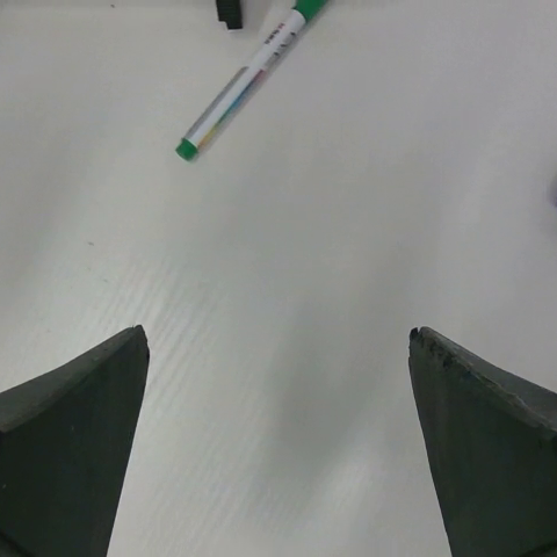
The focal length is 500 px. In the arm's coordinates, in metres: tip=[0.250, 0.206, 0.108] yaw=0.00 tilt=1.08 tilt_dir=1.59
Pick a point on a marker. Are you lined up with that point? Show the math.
Marker: pixel (252, 74)
Where the gripper would land if lowered straight down: (286, 352)
Error right in the image ≈ -0.018 m
Error up in the image ≈ 0.143 m
Image right, in the arm's axes = (cos(yaw), sin(yaw)) = (cos(0.00), sin(0.00)) = (1.000, 0.000)
Image up, in the arm's axes = (-sin(yaw), cos(yaw)) = (0.000, 1.000)
Move = error right × image right + error up × image up = -0.018 × (1.000, 0.000) + 0.143 × (0.000, 1.000) = (-0.018, 0.143) m
New position = tip + move = (0.250, 0.206) + (-0.018, 0.143) = (0.232, 0.349) m
Distance to move = √((-0.018)² + 0.143²) = 0.144 m
Lined up (within 0.02 m)? 0.144 ≥ 0.02, so no
